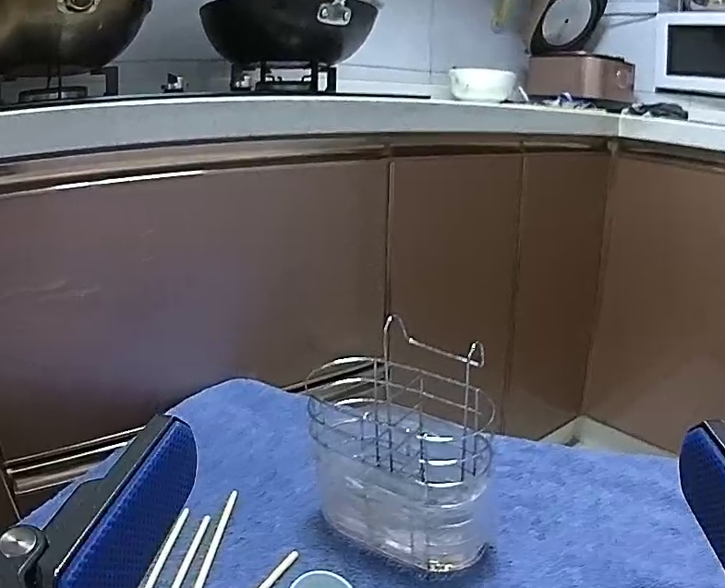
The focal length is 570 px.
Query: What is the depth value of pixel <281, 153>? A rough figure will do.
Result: It's roughly 67 centimeters from the lens.
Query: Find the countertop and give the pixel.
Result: <241, 122>
